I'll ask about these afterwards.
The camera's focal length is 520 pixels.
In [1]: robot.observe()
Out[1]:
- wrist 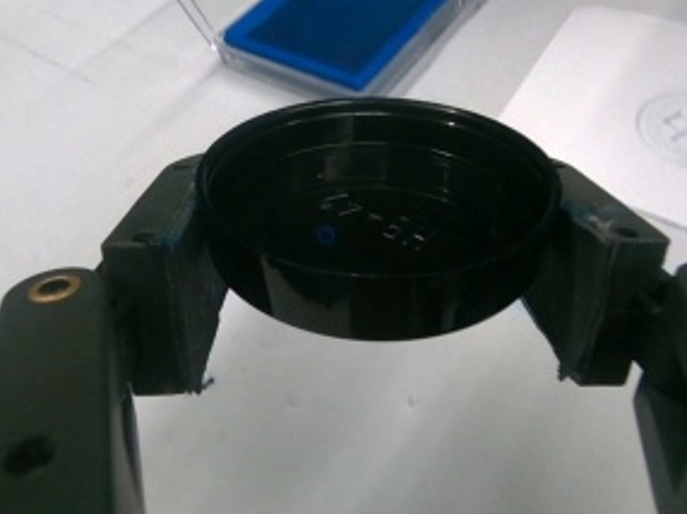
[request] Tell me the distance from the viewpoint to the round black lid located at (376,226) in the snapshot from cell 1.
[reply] 0.096 meters
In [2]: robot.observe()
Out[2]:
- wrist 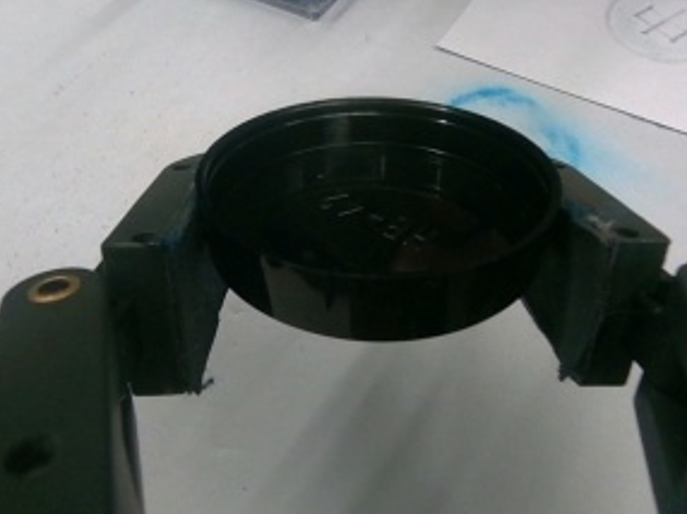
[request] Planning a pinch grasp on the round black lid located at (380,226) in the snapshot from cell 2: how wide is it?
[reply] 0.058 meters
